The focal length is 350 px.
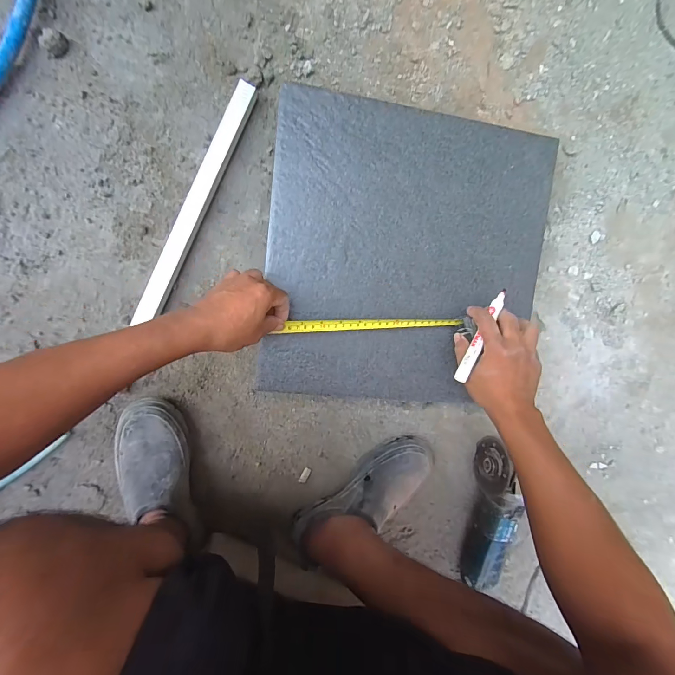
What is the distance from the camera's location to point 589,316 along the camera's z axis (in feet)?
1.990

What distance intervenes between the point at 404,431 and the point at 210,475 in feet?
1.090

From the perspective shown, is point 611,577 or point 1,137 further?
point 1,137

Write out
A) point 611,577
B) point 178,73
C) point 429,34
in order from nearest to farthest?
1. point 611,577
2. point 178,73
3. point 429,34

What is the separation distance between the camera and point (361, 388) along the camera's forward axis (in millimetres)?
497

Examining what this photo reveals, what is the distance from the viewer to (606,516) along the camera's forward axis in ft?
1.107

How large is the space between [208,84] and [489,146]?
0.419 m

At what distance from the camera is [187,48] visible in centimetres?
50.2

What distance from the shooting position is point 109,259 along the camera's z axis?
20.01 inches

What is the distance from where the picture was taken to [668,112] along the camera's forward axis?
23.32 inches

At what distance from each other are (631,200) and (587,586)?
597mm

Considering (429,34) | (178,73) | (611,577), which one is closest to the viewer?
(611,577)

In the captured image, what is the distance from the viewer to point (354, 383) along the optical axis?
1.619ft

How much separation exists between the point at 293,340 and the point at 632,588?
1.341ft

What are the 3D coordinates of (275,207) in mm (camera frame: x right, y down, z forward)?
(-81, -168, 449)

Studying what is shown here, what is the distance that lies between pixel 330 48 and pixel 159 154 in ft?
1.011

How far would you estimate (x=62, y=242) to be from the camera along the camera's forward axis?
0.495 m

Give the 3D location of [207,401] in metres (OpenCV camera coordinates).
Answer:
(-0.206, 0.102, 0.549)

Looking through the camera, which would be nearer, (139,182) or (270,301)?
(270,301)

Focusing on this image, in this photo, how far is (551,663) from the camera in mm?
320

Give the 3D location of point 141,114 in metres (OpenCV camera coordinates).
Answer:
(-0.282, -0.321, 0.500)

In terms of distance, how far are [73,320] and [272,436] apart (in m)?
0.342
